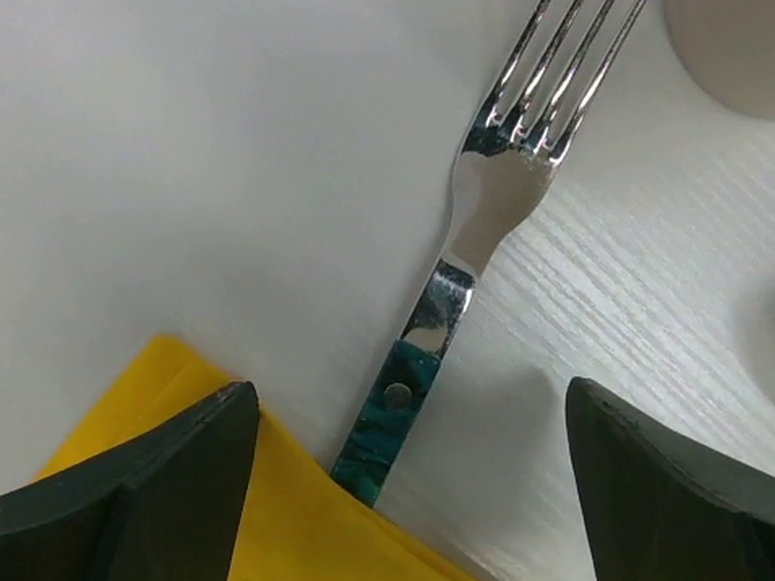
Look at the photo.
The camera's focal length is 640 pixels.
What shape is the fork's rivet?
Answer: The rivet is round.
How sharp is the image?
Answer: The image is a little soft, but the main objects are easy to make out.
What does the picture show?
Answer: A metal fork with a green handle lies on a pale surface, partly covered by a yellow cloth, with dark gripper fingers at the lower edges.
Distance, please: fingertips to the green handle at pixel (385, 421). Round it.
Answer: About 0.01 meters
